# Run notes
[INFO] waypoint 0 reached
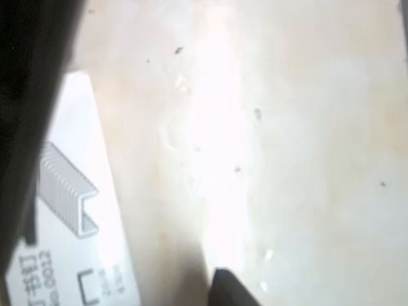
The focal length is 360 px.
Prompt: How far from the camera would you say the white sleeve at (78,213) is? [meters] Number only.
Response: 0.086

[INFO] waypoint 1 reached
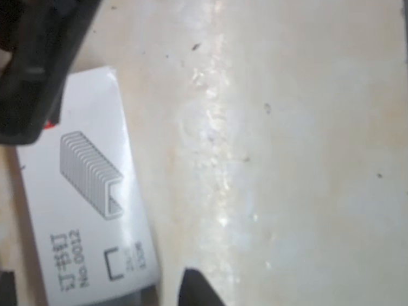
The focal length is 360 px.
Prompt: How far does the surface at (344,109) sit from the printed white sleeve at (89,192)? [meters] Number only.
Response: 0.087

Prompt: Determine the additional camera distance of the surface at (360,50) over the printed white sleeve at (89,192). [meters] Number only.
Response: 0.043

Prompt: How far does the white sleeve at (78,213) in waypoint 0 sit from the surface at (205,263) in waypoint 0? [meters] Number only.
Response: 0.042

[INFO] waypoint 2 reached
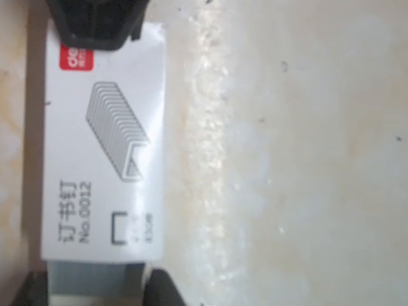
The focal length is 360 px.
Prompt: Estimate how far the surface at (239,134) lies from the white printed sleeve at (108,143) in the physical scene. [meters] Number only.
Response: 0.044

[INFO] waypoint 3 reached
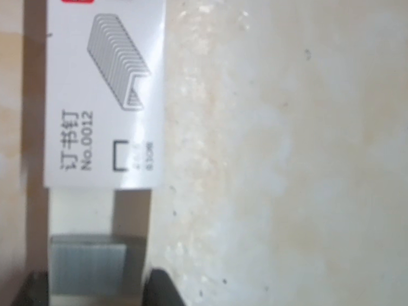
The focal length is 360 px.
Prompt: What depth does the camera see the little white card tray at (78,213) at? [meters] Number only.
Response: 0.090

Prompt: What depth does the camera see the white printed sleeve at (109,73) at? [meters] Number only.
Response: 0.084

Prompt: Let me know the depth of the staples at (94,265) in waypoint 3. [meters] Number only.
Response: 0.091

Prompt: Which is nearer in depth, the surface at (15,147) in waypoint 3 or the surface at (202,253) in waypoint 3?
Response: surface at (15,147) in waypoint 3

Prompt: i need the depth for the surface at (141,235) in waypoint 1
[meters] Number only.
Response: 0.098

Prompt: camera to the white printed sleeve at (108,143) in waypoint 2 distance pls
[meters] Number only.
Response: 0.086

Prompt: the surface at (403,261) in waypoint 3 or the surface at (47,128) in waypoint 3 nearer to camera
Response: surface at (47,128) in waypoint 3

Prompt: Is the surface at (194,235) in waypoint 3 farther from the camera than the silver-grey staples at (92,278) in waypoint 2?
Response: Yes

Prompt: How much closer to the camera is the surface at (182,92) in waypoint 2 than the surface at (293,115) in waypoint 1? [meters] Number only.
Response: 0.021

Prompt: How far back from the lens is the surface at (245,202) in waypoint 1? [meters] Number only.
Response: 0.126

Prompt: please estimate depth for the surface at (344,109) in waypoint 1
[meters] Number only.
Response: 0.135

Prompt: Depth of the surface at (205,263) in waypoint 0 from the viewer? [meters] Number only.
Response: 0.113

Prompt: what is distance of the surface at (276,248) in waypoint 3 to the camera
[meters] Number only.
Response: 0.126

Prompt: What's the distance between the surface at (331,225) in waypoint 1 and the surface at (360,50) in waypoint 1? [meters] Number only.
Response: 0.053

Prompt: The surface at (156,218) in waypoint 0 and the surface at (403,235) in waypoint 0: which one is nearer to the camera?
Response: surface at (156,218) in waypoint 0

